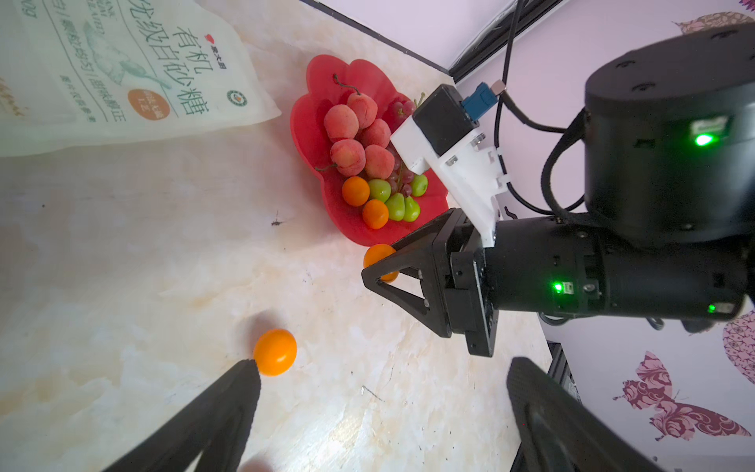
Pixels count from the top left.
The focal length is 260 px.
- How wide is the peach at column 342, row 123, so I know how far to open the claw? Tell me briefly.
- Just about 3.9 cm.
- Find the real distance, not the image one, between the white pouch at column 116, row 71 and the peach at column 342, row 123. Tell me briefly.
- Around 18.8 cm.
